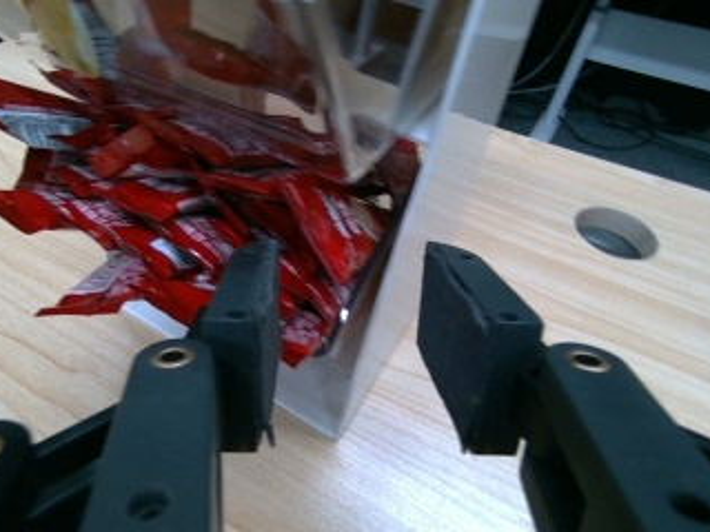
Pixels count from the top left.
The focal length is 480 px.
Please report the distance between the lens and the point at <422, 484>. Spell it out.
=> Nineteen centimetres
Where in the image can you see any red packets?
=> <176, 200>
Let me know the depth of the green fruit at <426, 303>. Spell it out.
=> Green fruit not visible
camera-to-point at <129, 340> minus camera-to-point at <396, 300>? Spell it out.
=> Four centimetres
